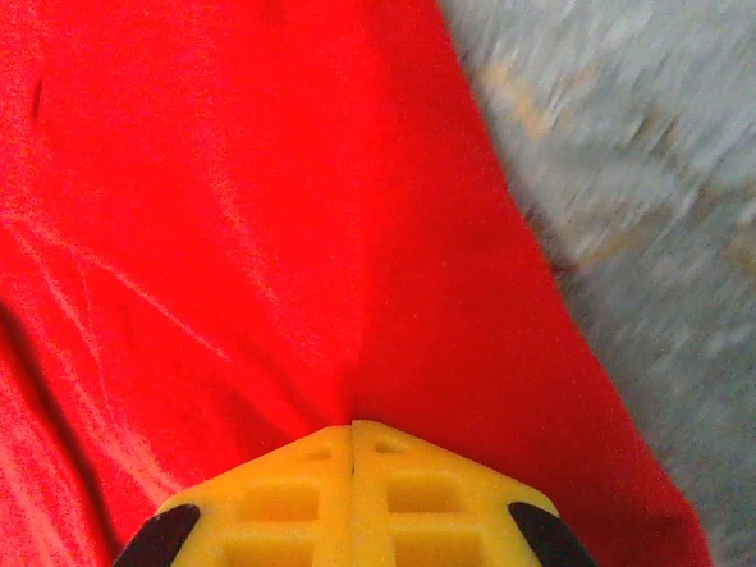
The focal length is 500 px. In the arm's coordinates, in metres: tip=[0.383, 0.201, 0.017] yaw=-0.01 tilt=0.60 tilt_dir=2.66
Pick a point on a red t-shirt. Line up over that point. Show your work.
Red t-shirt: at (257, 183)
Spot straight below the gripper: (354, 449)
Gap right in the picture ≈ -0.017 m
Gap up in the picture ≈ 0.049 m
Picture right, in the arm's axes = (cos(yaw), sin(yaw)) = (cos(-0.01), sin(-0.01)) = (1.000, -0.010)
Picture up, in the arm's axes = (-sin(yaw), cos(yaw)) = (0.010, 1.000)
Move = gap right · picture right + gap up · picture up = -0.017 · (1.000, -0.010) + 0.049 · (0.010, 1.000) = (-0.017, 0.049) m
New position = tip + move = (0.383, 0.201) + (-0.017, 0.049) = (0.366, 0.250) m
Distance to move = √((-0.017)² + 0.049²) = 0.052 m
Lined up before moving (within 0.02 m)? 0.052 ≥ 0.02, so no
